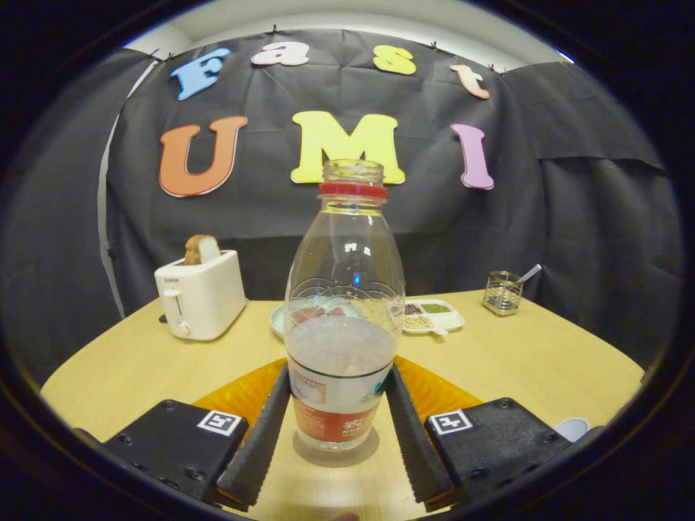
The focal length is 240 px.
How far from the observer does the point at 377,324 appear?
0.325 ft

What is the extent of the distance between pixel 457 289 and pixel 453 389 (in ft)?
2.492

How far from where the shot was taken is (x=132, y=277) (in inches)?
22.93

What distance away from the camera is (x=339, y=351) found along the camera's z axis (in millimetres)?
95

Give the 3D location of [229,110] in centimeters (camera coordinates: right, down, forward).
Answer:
(-38.2, -58.2, 55.9)

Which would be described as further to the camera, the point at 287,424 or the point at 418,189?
the point at 418,189

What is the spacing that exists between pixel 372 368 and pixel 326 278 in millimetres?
53

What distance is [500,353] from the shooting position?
0.314 meters

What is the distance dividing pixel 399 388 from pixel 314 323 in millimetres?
57

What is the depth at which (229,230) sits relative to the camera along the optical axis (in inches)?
23.82

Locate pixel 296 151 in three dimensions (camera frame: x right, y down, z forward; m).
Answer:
(-0.144, -0.367, 0.614)

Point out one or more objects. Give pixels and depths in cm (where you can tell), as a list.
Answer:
- bottle (343, 318): 9.5 cm
- worktop (518, 354): 30.0 cm
- cup (573, 428)

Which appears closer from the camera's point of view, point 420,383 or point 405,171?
point 420,383

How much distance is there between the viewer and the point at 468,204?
2.376 ft

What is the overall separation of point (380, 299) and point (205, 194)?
695 mm

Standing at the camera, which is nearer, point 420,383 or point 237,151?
point 420,383

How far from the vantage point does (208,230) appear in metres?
0.598

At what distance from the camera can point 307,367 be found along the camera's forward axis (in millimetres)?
98
